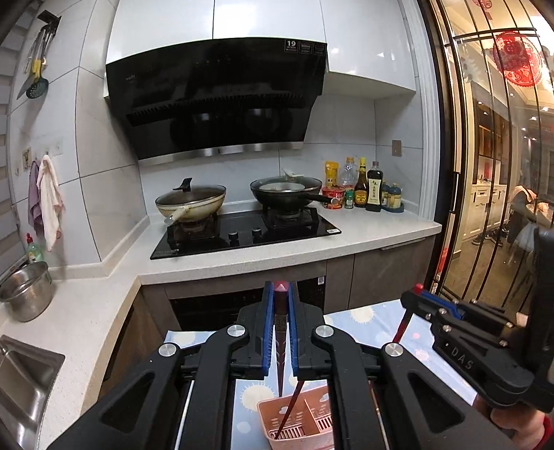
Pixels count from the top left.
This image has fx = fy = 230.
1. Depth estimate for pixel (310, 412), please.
roughly 21.9 cm
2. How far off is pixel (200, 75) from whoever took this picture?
roughly 67.5 cm
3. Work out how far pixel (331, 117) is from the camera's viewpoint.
roughly 119.8 cm
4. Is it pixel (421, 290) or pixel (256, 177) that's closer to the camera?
pixel (421, 290)
